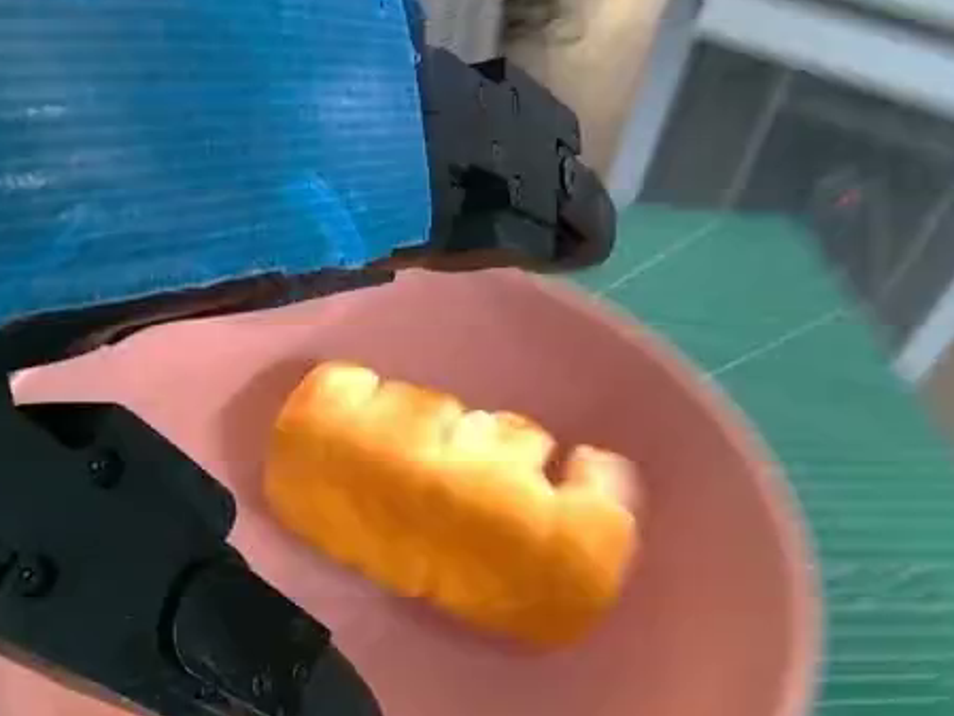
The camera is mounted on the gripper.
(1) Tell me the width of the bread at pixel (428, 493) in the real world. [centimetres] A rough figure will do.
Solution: 6
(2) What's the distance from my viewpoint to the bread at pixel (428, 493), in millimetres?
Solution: 235
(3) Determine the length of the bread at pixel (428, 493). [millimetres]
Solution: 109
